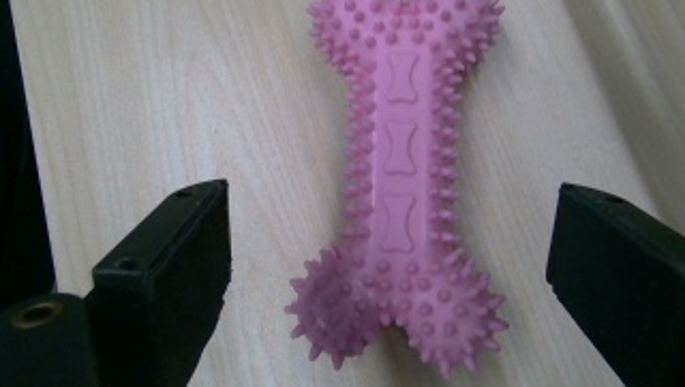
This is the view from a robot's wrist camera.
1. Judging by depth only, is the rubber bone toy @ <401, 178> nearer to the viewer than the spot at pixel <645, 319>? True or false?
false
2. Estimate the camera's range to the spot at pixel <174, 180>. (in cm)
approximately 16.5 cm
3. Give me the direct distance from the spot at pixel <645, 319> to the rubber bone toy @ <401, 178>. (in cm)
approximately 6.7 cm
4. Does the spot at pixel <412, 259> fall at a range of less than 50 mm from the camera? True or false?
false
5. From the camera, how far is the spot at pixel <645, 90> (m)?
approximately 0.148 m
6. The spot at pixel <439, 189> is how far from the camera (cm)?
approximately 12.7 cm
